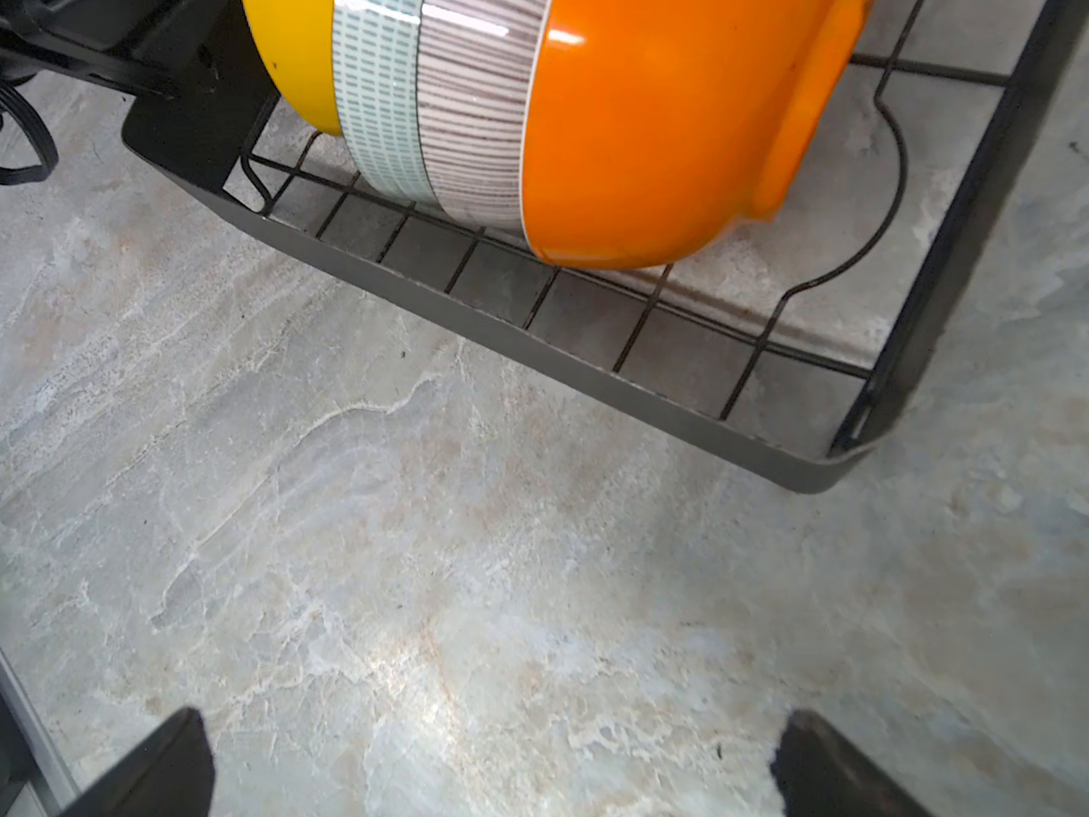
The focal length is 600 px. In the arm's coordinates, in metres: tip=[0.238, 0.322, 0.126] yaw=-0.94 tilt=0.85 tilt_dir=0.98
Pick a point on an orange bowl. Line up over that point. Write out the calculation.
Orange bowl: pixel (663, 71)
Going straight down, the gripper lands at: (630, 680)
Error right in the picture ≈ 0.032 m
Error up in the picture ≈ 0.127 m
Picture right, in the arm's axes = (cos(yaw), sin(yaw)) = (cos(-0.94), sin(-0.94)) = (0.590, -0.808)
Picture up, in the arm's axes = (-sin(yaw), cos(yaw)) = (0.808, 0.590)
Move = error right × picture right + error up × picture up = 0.032 × (0.590, -0.808) + 0.127 × (0.808, 0.590) = (0.121, 0.049) m
Target = tip + move = (0.238, 0.322) + (0.121, 0.049) = (0.359, 0.371) m
Length of the move = √(0.121² + 0.049²) = 0.131 m
Lined up before moving (within 0.02 m)? 0.131 ≥ 0.02, so no
